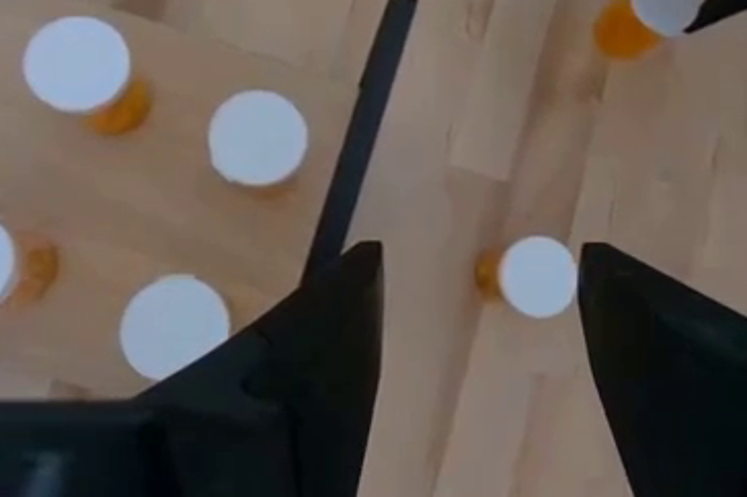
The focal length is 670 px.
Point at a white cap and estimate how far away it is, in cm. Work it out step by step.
Location: (175, 313)
Opposite edges: (125, 353), (216, 293)
Span in the image = √((216 - 125)² + (353 - 293)²) = 109 px
True span ≈ 4.5 cm
Depth = focal length · true span / span in the image = 670 · 4.5 / 109 = 27.7 cm
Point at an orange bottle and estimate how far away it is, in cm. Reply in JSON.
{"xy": [645, 19], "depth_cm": 41.8}
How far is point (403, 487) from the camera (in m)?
0.403
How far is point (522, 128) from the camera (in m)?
0.458
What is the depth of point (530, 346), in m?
0.434
